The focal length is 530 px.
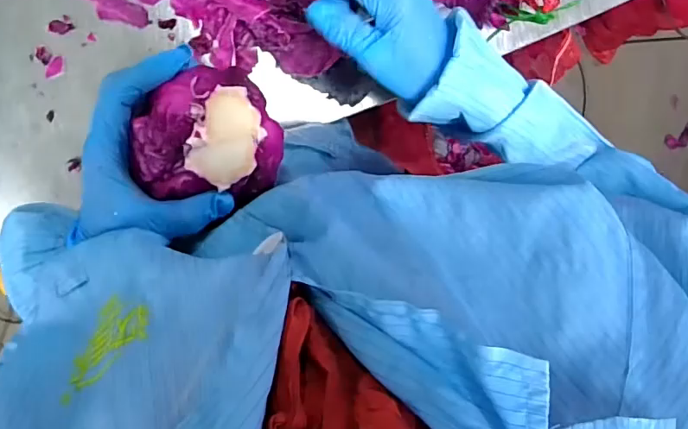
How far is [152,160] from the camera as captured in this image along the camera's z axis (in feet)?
0.996

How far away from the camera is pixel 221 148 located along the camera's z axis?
29.6 centimetres

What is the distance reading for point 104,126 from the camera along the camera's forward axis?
0.976ft

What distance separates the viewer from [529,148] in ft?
1.198

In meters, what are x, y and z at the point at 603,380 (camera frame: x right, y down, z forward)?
(0.120, 0.076, 0.210)

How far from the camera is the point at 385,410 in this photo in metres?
0.190

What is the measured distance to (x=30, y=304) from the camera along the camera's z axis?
0.319m

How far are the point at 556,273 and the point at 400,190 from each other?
0.106m

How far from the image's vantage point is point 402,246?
0.882 ft

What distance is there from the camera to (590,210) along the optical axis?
0.259 m

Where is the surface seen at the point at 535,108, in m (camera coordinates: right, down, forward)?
(0.142, -0.067, 0.362)

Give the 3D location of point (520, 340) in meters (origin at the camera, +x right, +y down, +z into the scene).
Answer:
(0.085, 0.059, 0.234)

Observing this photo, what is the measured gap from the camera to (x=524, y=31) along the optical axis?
0.570m
